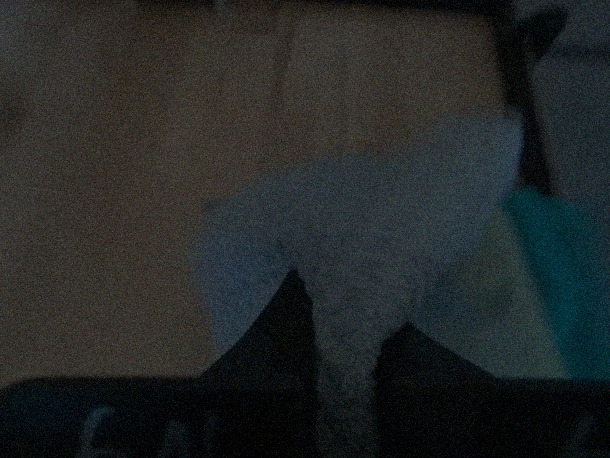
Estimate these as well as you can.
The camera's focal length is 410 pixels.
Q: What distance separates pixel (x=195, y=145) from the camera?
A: It's 0.390 m away.
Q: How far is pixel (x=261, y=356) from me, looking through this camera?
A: Roughly 0.065 m from the viewpoint.
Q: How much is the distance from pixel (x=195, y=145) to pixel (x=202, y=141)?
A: Looks like 0.008 m.
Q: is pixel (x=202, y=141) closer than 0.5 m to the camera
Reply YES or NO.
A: YES
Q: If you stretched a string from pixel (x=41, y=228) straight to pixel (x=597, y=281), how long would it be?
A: Just about 0.428 m.
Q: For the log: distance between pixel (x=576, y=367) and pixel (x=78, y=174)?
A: The distance is about 0.410 m.
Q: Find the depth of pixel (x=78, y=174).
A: About 0.365 m from the camera.
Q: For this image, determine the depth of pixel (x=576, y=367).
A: Around 0.265 m.
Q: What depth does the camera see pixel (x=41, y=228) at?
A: Somewhere near 0.340 m.
